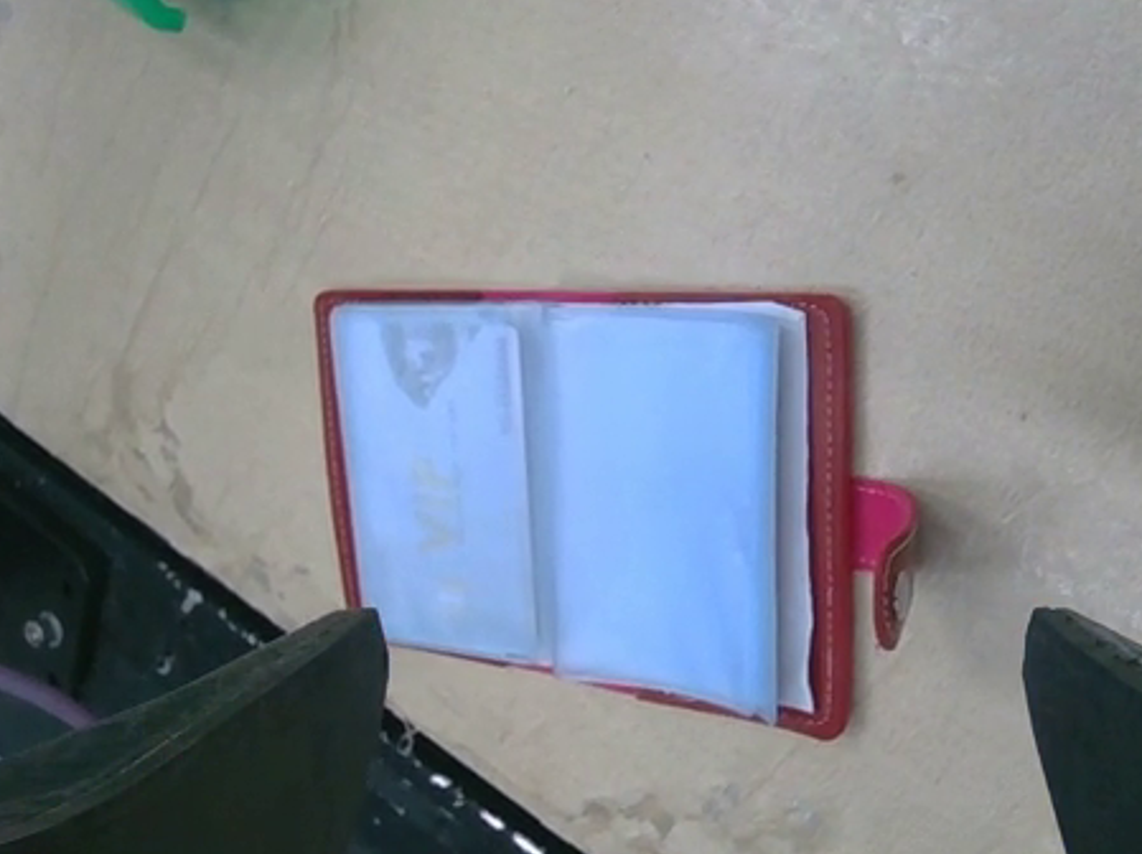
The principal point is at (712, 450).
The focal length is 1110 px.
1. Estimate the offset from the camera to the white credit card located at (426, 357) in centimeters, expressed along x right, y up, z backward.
[-7.4, 2.4, -28.6]
